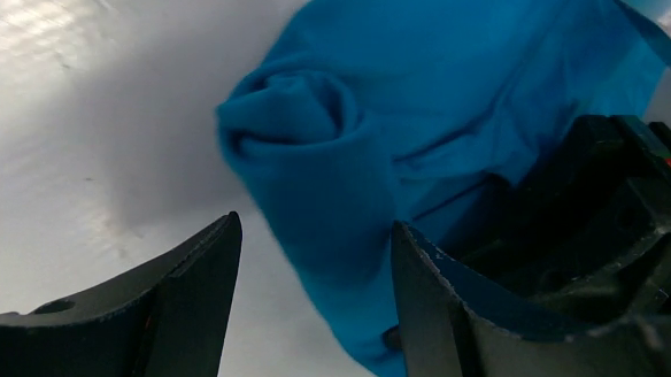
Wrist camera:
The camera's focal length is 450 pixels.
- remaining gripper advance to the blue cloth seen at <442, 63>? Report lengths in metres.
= 0.072
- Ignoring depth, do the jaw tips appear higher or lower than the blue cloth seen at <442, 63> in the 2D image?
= lower
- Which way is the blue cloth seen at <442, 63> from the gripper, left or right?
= right
